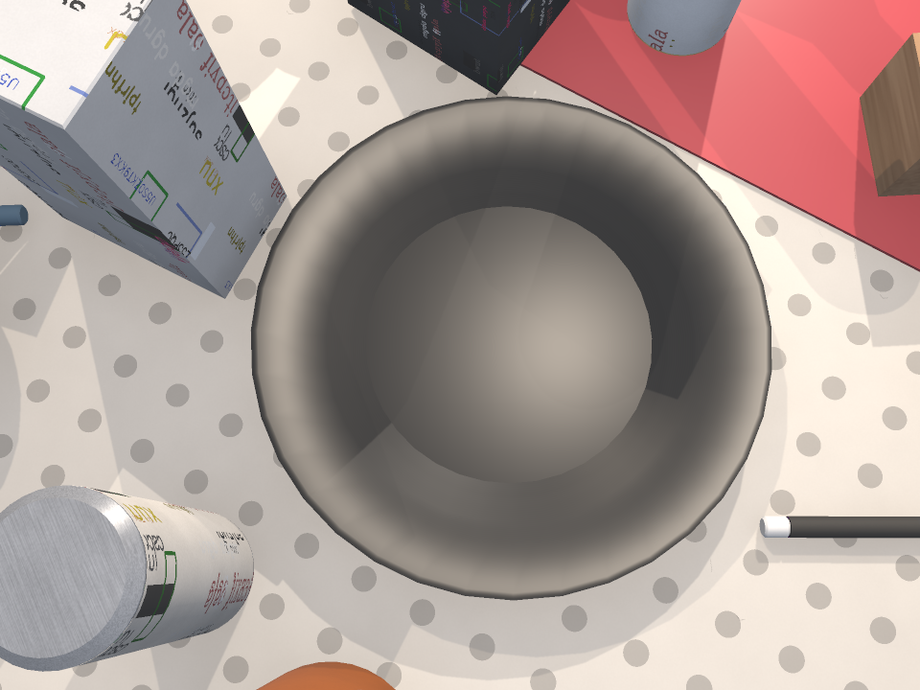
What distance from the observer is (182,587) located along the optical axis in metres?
0.28

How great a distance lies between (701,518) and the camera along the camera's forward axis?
0.36m

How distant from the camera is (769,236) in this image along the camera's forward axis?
410 millimetres

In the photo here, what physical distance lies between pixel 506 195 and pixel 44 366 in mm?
234

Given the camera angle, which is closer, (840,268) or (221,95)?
(221,95)

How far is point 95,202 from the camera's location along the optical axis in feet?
1.10

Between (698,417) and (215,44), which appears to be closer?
(698,417)

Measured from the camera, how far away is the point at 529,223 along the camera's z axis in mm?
410

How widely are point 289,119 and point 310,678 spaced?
26.7 cm

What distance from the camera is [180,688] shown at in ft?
1.20

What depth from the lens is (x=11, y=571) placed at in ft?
0.81

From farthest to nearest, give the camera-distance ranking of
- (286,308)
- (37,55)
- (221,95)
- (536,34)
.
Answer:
1. (536,34)
2. (286,308)
3. (221,95)
4. (37,55)

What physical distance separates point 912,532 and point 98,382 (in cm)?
37.2

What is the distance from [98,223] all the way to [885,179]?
0.37 meters

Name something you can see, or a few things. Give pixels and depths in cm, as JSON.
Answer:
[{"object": "can", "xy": [112, 575], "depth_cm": 24.6}]

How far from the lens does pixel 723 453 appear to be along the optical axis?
36.6 centimetres

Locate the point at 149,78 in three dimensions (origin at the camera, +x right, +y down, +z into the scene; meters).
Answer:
(-0.100, -0.086, 0.275)

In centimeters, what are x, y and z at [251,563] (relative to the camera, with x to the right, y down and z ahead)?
(-9.0, 9.5, 36.8)
